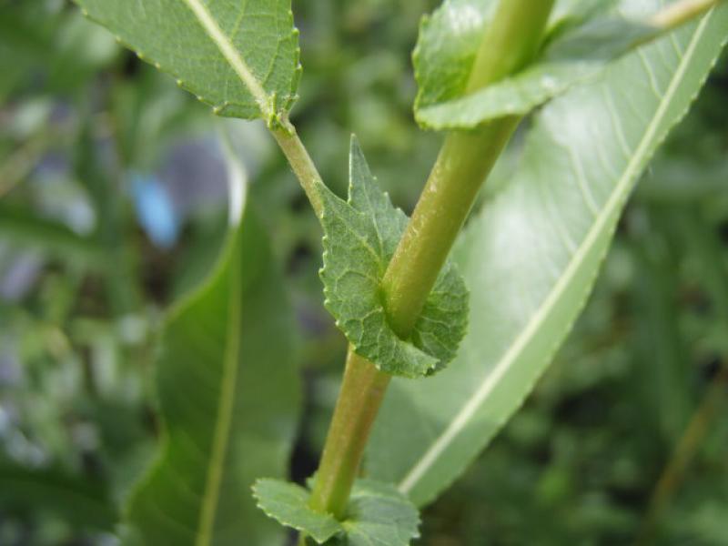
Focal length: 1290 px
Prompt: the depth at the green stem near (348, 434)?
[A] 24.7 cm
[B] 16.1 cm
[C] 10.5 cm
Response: C

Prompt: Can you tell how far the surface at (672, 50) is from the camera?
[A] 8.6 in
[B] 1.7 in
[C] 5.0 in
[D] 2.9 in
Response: C

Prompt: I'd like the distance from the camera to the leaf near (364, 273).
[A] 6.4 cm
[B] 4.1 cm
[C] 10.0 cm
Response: C

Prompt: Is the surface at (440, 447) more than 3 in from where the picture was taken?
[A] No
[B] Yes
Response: B

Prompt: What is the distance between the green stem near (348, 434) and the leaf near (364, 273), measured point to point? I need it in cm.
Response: 1.4 cm

